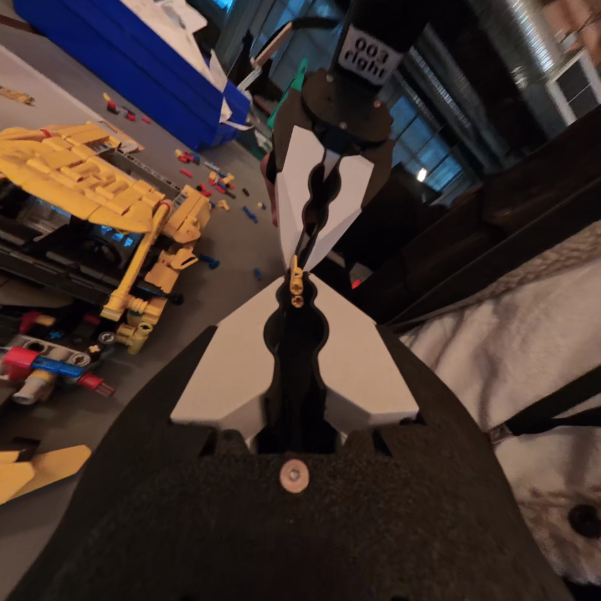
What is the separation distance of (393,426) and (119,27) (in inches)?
21.66

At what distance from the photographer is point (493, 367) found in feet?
0.66

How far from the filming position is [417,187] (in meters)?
1.18

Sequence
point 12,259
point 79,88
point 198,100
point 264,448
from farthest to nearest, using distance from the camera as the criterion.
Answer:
point 198,100 → point 79,88 → point 264,448 → point 12,259

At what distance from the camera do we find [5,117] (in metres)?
0.21

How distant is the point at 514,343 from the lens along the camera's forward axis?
0.20 metres

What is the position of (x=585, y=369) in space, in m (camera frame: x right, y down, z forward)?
(0.188, 0.046, 0.166)

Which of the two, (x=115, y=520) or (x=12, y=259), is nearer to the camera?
(x=115, y=520)

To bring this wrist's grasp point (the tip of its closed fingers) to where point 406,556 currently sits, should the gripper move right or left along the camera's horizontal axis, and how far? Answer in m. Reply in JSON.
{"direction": "right", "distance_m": 0.017}

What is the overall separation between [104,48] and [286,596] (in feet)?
1.89

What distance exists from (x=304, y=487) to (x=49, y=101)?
42.0 centimetres

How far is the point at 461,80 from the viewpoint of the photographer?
4265 millimetres

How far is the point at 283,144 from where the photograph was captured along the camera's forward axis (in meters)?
0.17

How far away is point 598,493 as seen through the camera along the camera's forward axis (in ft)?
0.43

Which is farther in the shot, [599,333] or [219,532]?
[599,333]

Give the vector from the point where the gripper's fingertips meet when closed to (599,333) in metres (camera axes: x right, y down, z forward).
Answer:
(0.200, 0.037, 0.016)

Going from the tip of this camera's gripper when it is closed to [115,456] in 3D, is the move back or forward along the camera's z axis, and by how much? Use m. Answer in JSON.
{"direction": "back", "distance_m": 0.097}

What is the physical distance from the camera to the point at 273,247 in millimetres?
394

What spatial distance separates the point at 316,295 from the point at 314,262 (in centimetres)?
5.5

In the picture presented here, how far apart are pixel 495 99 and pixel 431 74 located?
1.25 m

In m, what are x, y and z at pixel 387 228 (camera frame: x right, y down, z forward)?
(0.117, -0.097, 0.340)

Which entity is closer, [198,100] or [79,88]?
[79,88]

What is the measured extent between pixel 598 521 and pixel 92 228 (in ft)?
1.05

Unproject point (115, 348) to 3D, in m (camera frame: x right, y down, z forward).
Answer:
(-0.113, 0.029, 0.153)

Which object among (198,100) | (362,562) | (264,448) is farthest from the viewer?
(198,100)

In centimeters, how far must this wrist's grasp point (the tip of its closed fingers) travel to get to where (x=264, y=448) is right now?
11.3

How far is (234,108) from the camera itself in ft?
1.79
